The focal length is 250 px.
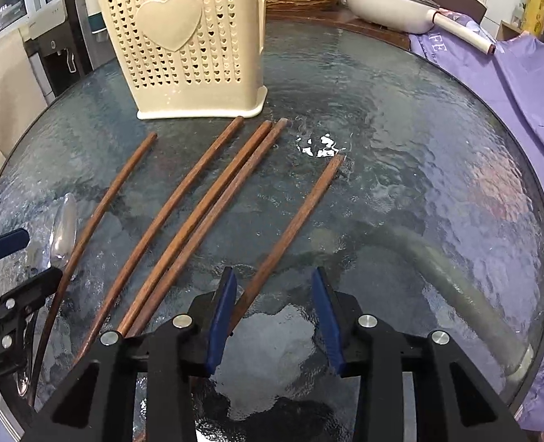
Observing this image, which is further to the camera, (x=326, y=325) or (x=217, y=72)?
(x=217, y=72)

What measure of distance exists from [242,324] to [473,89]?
0.67 meters

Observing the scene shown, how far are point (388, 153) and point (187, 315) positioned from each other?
0.620 ft

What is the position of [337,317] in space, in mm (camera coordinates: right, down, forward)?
(22, 33, 79)

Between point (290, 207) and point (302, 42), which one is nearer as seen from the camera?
point (290, 207)

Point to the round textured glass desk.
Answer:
(417, 149)

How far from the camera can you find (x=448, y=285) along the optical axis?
0.13m

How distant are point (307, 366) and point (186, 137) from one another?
195mm

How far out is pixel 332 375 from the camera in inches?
4.11

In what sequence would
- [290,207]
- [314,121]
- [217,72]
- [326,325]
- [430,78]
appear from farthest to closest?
[430,78] > [314,121] > [217,72] > [290,207] > [326,325]

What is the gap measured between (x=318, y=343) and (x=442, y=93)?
14.40 inches

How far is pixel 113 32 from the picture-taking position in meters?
0.14

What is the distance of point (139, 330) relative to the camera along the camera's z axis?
11.3cm

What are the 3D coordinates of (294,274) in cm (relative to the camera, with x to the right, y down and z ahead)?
(1.2, 2.9, 13.5)

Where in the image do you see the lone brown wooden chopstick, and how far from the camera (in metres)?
(294, 227), 0.150 metres

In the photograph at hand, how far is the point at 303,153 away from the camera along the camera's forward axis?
0.19m

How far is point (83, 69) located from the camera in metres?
0.55

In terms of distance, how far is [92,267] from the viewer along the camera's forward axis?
135 millimetres

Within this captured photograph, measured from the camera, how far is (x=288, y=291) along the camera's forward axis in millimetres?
130
